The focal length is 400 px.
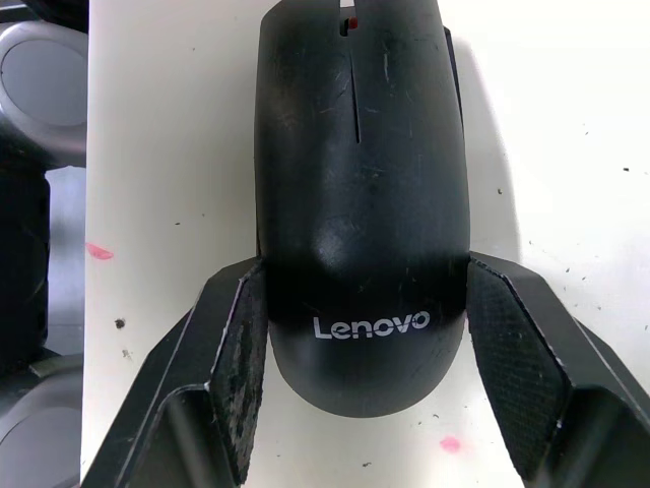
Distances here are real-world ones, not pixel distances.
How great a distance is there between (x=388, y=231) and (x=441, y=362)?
0.035 metres

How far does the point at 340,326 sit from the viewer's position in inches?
3.34

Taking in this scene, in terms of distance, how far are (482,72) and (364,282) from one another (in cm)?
8.6

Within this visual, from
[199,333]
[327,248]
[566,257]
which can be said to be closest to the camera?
[199,333]

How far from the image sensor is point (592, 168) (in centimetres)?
12.4

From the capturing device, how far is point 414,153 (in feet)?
0.289

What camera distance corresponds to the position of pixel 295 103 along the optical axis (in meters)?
0.092

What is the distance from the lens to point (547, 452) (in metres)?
0.061

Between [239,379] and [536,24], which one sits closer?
[239,379]

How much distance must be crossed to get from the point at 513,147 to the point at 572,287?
48 mm

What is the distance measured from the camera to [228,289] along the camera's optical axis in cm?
7.5

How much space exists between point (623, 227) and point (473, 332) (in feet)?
0.239

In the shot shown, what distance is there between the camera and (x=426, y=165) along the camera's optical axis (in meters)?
0.089

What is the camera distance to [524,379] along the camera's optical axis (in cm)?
6.6

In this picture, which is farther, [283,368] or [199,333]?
[283,368]

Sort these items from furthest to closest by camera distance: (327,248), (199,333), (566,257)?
(566,257), (327,248), (199,333)

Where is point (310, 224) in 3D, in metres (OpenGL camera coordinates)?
(-0.003, 0.003, -0.087)

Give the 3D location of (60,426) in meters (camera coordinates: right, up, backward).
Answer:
(-0.177, -0.126, -0.265)

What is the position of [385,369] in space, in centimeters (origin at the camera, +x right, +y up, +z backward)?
(1.4, -2.8, -8.6)

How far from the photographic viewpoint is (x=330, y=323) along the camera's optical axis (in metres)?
0.085

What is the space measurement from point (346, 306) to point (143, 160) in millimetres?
90

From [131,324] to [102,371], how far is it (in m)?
0.019

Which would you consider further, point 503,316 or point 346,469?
point 346,469
